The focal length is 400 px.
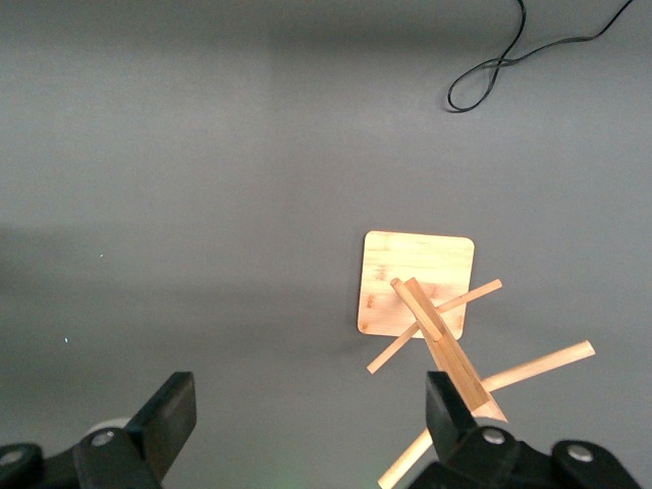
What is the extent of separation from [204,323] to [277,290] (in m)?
0.131

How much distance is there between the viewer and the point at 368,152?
57.0 centimetres

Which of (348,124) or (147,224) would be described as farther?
(147,224)

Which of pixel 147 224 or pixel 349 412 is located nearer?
pixel 147 224

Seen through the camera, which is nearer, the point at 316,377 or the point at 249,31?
the point at 249,31

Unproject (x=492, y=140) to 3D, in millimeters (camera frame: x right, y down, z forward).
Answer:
(234, -151, 561)

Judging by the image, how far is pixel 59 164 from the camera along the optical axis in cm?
59.1

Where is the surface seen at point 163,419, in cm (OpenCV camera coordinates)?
(-5.2, 5.4, 12.3)

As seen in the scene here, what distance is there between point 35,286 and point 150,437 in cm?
66.2

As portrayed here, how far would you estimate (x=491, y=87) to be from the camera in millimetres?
548

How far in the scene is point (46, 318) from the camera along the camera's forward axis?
63.7 centimetres

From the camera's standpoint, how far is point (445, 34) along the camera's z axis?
53.9 cm

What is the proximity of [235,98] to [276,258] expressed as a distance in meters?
0.240

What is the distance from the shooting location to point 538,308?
60.1 centimetres

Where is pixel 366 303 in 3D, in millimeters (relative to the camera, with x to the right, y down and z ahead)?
(56, 86, 598)

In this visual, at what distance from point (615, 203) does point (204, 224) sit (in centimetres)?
60.9

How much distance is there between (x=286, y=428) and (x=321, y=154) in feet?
1.471

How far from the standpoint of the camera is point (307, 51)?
0.549m

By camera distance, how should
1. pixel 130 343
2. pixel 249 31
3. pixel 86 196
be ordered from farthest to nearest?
pixel 130 343
pixel 86 196
pixel 249 31

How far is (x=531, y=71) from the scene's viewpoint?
1.781 ft

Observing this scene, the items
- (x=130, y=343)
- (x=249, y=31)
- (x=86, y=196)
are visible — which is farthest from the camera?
(x=130, y=343)

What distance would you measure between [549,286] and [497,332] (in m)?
0.104

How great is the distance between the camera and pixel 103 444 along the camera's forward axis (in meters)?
0.102
